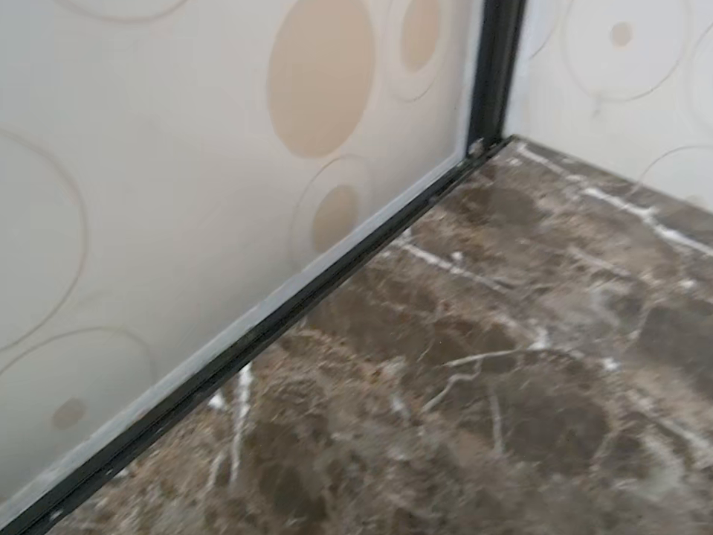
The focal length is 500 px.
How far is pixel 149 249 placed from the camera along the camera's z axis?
11.73 inches

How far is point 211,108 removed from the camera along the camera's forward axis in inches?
11.50

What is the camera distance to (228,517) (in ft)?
0.78

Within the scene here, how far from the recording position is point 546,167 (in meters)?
0.45

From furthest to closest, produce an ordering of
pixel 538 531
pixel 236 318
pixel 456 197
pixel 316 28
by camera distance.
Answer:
pixel 456 197 > pixel 236 318 > pixel 316 28 > pixel 538 531

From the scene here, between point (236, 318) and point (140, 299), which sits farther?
point (236, 318)

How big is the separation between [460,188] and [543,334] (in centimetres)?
15.7

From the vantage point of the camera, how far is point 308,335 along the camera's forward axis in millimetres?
314

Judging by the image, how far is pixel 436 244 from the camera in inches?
14.73

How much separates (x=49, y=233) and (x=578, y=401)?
0.934 ft

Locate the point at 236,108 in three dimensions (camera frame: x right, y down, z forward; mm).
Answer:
(-68, -86, 304)

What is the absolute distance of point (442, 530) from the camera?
0.23 metres

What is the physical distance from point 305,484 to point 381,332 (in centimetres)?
10.0

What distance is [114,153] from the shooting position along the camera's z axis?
261 millimetres

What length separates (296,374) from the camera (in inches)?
11.56

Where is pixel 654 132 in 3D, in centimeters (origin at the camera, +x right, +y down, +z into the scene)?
(27.0, -11.4, 43.3)

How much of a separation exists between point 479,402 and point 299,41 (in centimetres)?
23.1

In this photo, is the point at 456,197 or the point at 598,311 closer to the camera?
the point at 598,311

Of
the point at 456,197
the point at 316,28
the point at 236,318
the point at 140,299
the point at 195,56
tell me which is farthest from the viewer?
the point at 456,197

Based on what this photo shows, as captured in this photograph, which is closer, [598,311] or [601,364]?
[601,364]

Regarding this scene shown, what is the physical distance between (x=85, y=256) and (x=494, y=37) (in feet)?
1.27

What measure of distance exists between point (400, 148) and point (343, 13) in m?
0.14

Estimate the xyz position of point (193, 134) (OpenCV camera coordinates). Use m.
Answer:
(-0.088, -0.068, 0.290)
